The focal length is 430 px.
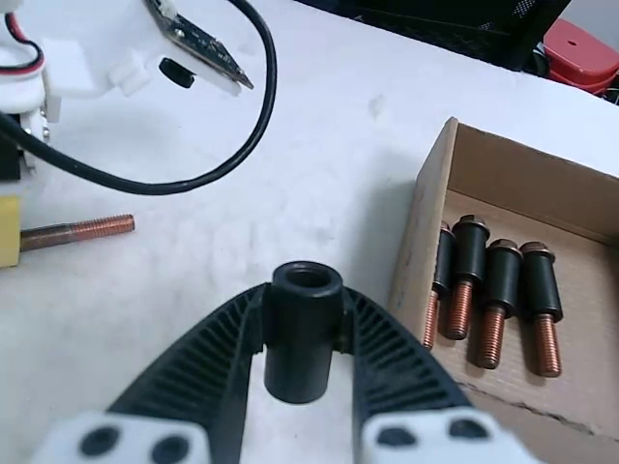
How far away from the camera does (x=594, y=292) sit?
25.6 centimetres

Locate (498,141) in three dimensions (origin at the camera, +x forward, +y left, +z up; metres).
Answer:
(0.251, -0.103, 0.052)

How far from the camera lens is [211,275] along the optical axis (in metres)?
0.214

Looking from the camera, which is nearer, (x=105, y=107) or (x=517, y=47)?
(x=105, y=107)

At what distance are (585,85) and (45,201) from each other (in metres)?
1.390

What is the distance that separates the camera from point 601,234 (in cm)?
27.7

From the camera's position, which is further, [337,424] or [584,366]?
[584,366]

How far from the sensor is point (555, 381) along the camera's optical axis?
0.703 ft

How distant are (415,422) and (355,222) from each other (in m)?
0.181

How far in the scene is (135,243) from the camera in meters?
0.217

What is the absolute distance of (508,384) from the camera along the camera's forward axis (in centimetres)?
20.9

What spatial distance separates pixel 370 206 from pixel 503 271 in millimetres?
82

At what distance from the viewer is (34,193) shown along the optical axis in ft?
0.736

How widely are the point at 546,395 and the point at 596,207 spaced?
0.123m

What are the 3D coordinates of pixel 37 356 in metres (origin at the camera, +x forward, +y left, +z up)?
(0.176, 0.113, -0.050)

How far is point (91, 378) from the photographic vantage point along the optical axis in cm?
17.5

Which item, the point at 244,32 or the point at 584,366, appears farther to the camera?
the point at 244,32

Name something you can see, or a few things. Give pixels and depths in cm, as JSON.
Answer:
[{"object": "sleeve", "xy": [303, 333], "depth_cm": 12.1}, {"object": "cardboard box", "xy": [423, 232], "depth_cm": 20.4}]
